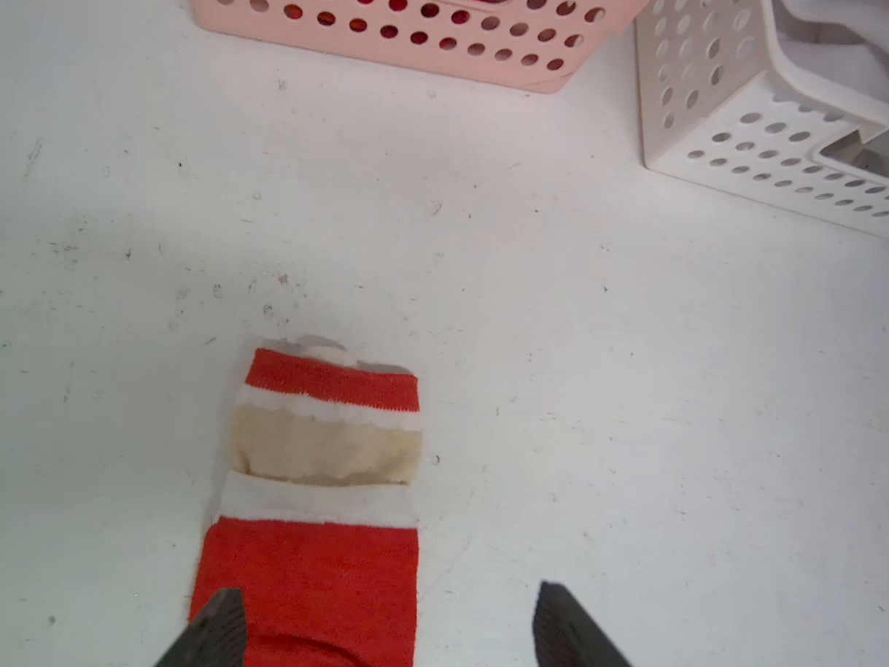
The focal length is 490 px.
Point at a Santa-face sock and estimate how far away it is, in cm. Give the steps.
Position in the image: (312, 536)
Endpoints: (200, 562), (416, 565)
Span in pixels = √((416 − 200)² + (565 − 562)²) = 216 px
True span ≈ 8.0 cm
Distance = focal length × true span / span in pixels = 490 × 8.0 / 216 = 18.1 cm
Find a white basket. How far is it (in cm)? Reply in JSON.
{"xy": [740, 116], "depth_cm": 23.1}
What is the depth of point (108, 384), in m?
0.186
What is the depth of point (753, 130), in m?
0.238
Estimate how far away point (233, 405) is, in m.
0.195
